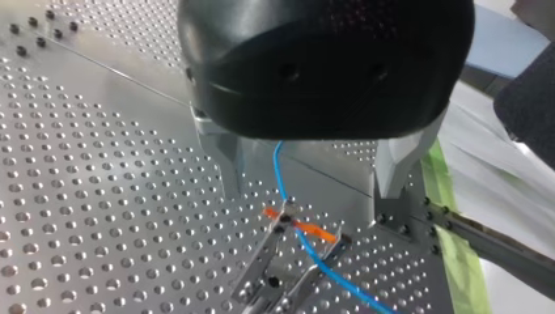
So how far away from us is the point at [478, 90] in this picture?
1.085 m
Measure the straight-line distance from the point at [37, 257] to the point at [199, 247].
0.116 m
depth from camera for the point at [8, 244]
0.268 m
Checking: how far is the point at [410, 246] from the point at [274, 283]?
0.307 m
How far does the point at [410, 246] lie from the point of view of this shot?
0.453 m
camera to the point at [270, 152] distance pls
0.469 m
